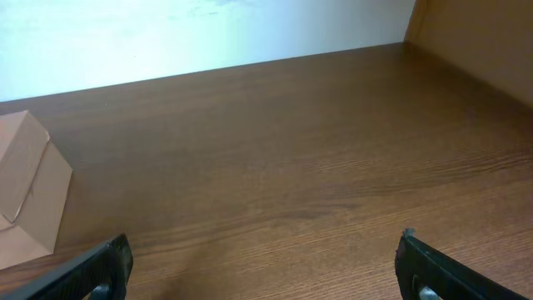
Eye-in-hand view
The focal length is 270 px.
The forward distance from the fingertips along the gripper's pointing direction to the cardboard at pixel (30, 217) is 139 mm.
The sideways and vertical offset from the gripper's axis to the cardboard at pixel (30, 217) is 232 mm left and 101 mm down.
